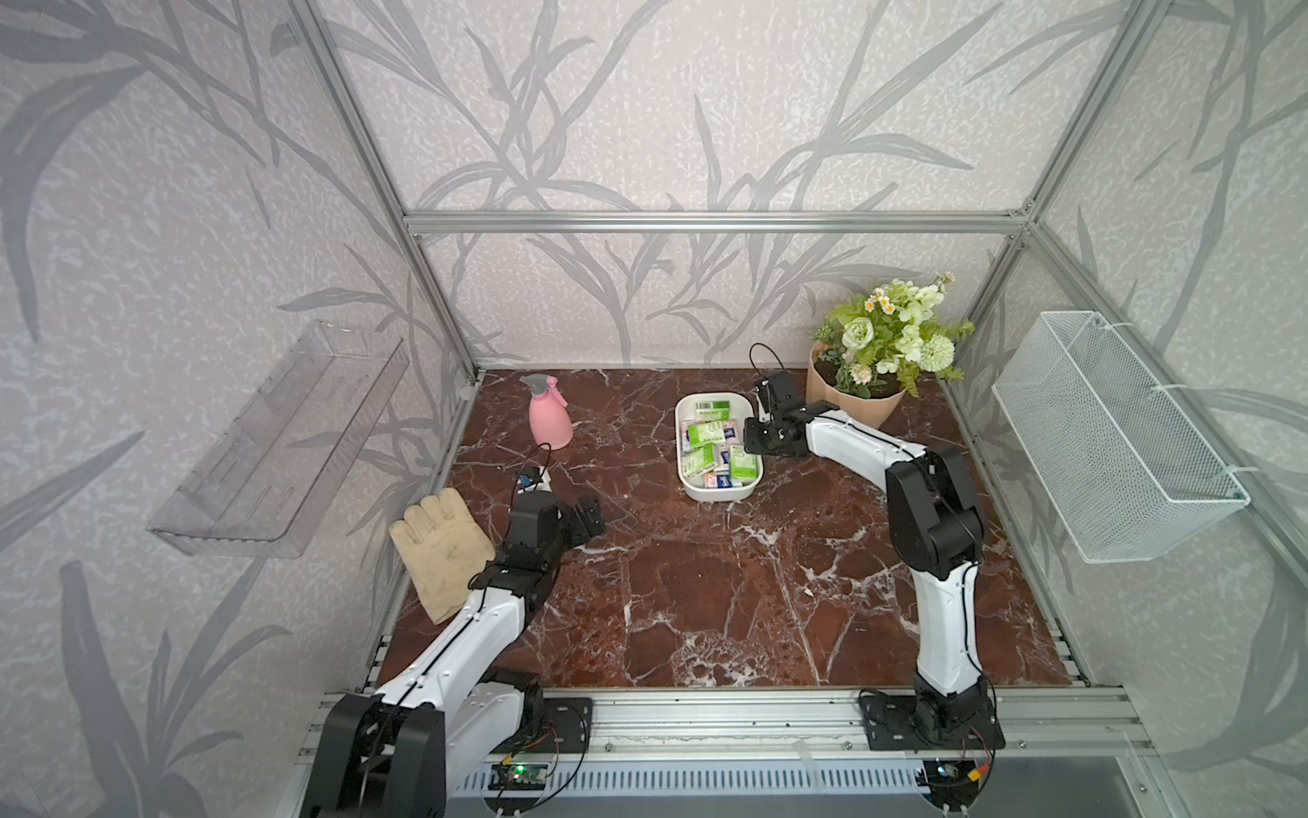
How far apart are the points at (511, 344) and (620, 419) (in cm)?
33.9
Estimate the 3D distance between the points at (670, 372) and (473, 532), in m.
0.56
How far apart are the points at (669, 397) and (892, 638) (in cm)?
65.5
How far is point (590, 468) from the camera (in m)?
1.05
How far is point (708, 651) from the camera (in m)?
0.82
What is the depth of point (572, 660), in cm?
81.5
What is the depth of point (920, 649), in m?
0.66
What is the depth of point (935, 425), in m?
1.13
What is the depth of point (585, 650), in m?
0.82
